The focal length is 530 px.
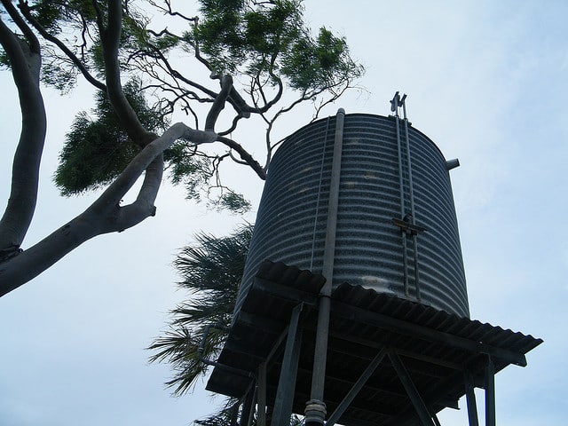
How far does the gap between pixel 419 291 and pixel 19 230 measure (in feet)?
13.8

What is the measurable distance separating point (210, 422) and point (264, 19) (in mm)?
8706

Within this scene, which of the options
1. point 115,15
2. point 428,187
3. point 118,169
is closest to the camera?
point 115,15

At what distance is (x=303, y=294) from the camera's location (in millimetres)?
5848

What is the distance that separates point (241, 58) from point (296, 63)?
132cm

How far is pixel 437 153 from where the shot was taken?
8.48m

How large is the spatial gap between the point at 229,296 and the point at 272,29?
20.2 feet

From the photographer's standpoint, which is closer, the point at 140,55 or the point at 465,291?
the point at 465,291

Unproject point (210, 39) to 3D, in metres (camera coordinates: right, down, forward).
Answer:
(-1.71, -4.06, 12.45)

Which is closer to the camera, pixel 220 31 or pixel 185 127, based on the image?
pixel 185 127

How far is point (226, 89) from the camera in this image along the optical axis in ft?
30.3

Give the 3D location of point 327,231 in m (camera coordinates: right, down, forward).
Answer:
(0.53, 0.22, 6.53)

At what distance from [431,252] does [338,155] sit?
1852 mm

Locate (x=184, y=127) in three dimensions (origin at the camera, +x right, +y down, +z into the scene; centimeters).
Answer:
(-134, -115, 716)

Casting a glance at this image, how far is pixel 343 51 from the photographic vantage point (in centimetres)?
1307

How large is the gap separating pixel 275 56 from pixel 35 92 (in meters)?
8.09

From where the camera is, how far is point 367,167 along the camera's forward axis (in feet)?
24.0

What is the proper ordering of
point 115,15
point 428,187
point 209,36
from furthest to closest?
point 209,36
point 428,187
point 115,15

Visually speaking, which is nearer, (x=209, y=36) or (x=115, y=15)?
(x=115, y=15)

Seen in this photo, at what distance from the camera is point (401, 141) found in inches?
310

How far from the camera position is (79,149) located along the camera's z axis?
32.2 ft

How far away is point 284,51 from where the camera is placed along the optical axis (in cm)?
1254

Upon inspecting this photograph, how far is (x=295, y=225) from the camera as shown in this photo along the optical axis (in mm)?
7000
